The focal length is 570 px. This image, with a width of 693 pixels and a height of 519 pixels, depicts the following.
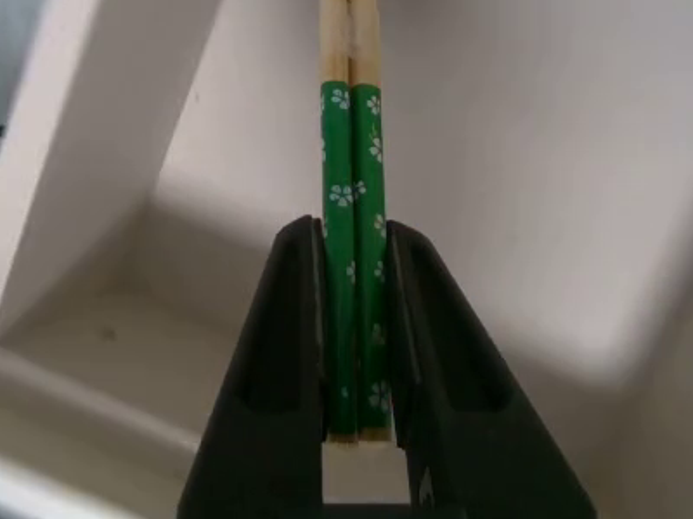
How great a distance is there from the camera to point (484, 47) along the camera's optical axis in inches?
13.86

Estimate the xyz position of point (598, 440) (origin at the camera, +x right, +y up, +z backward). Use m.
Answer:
(0.172, -0.124, -0.399)

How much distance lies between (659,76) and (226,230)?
0.281 meters

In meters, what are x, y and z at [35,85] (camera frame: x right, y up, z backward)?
(-0.123, 0.069, -0.215)

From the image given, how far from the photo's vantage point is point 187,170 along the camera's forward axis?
34.6 centimetres

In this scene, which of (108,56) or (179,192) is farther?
(179,192)

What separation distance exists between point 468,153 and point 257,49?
14.7 centimetres

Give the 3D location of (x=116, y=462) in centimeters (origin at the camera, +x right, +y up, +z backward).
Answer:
(-9.2, -8.2, -22.1)

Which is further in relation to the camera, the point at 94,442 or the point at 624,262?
the point at 624,262

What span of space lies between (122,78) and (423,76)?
186 millimetres

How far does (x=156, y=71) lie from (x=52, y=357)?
15.0 centimetres

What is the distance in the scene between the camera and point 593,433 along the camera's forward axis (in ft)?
1.326

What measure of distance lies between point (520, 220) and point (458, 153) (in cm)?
6.0

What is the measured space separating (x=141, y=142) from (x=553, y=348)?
294mm

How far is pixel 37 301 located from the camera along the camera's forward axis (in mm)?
257

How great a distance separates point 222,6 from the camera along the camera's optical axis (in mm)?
324

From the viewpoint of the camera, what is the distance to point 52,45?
0.212 m

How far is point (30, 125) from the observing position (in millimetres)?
219

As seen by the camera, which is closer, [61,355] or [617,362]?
[61,355]

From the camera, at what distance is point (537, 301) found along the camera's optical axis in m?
0.384

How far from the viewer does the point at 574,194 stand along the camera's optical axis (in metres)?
0.370
